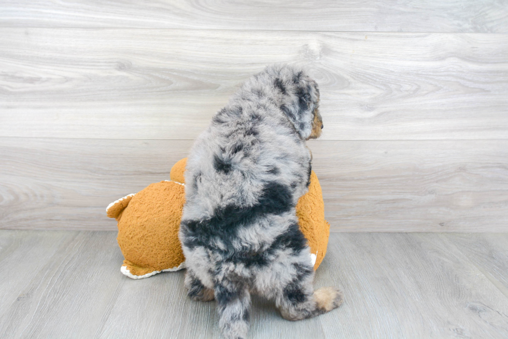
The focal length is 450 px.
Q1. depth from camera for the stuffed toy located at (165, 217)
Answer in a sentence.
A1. Looking through the camera, the stuffed toy located at (165, 217) is about 70.8 centimeters away.

